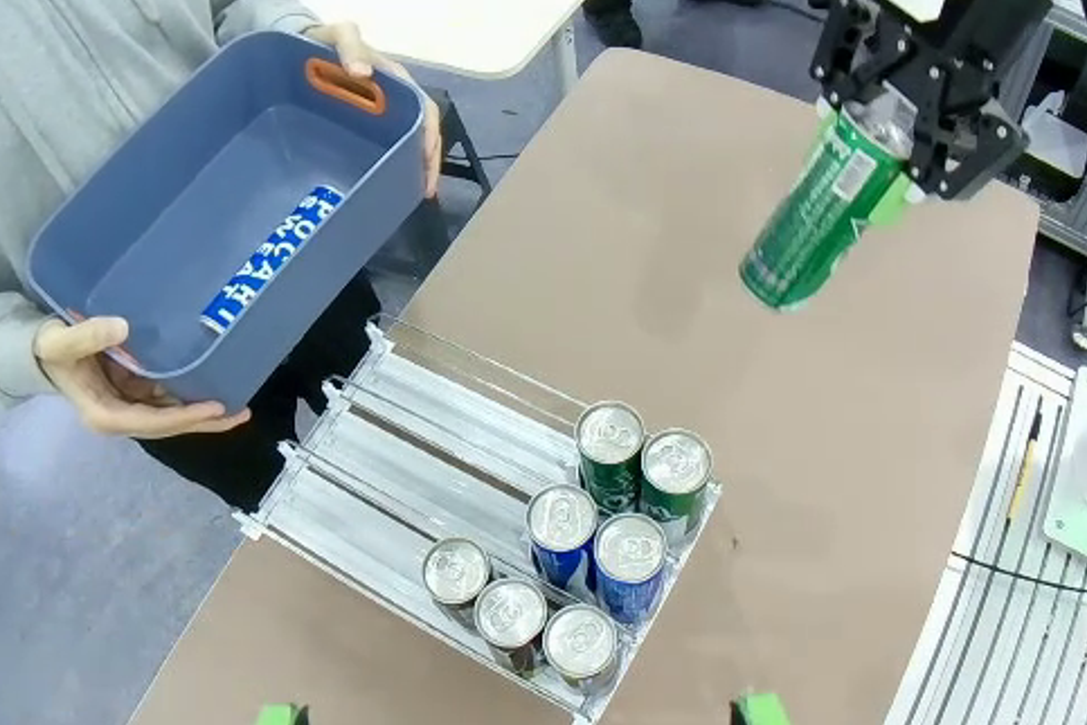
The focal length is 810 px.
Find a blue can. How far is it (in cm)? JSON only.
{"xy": [633, 539], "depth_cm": 56.1}
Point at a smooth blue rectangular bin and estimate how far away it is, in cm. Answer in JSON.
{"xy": [273, 122], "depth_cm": 64.5}
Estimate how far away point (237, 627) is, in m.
0.72
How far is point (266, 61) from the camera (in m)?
0.61
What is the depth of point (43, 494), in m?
1.86
